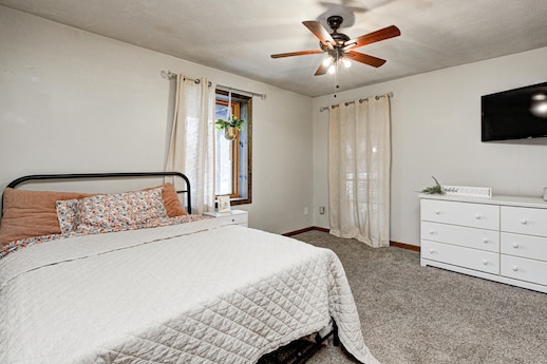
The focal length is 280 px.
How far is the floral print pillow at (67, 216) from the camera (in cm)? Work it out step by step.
Edge pixels: (67, 199), (67, 234)
True size ≈ 26.8 cm
Size in pixels = 234 - 199 = 35 px
Distance = focal length · true size / size in pixels = 280 · 26.8 / 35 = 214.4 cm
